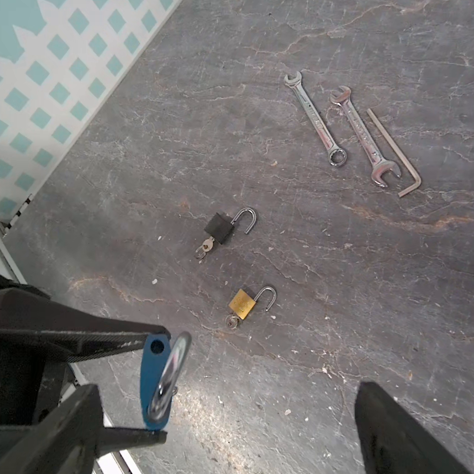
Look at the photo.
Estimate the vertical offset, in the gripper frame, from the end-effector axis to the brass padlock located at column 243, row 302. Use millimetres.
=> Move the gripper 144 mm down.
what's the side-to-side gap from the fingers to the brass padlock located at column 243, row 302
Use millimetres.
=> From here, 20 mm to the right.
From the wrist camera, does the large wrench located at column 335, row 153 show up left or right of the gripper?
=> Right!
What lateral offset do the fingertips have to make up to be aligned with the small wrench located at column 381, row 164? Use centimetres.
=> I'd say 17.8 cm to the right.
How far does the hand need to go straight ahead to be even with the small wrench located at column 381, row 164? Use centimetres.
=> About 28.3 cm.
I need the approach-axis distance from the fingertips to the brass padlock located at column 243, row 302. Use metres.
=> I'd say 0.224 m.
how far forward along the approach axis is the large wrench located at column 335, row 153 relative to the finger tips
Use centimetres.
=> Still 32.1 cm.
